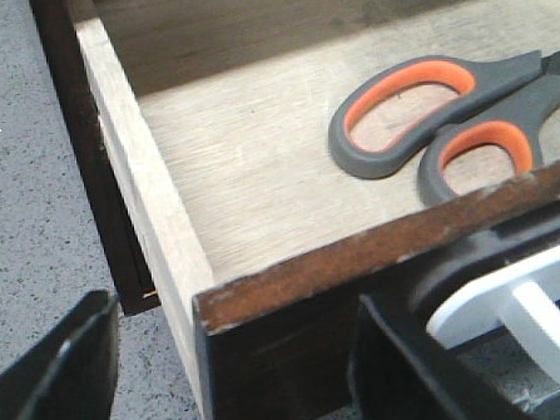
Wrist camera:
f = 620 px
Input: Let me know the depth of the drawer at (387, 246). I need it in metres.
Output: About 0.118 m.
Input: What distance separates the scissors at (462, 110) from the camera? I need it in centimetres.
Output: Roughly 25.0 cm from the viewpoint.
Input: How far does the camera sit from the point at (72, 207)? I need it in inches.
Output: Maybe 14.8 in.
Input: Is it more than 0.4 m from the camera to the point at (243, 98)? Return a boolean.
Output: False
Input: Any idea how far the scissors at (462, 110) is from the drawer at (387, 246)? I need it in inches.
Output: Looks like 5.9 in.
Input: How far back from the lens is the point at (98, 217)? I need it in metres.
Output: Close to 0.264 m.
